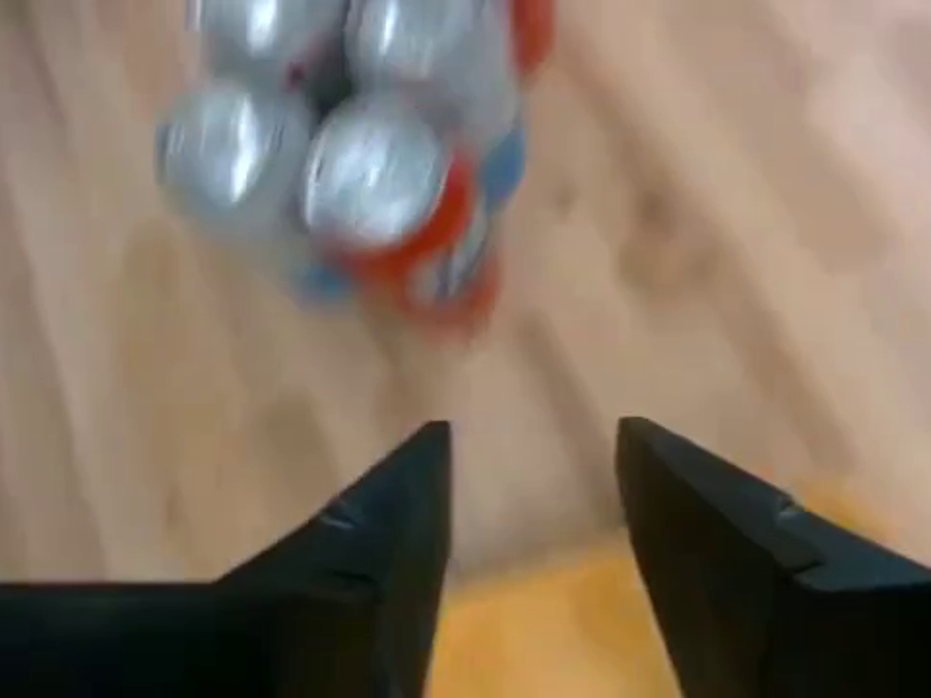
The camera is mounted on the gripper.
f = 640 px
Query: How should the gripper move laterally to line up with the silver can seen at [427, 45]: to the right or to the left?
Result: left
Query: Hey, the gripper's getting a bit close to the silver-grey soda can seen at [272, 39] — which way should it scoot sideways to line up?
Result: left
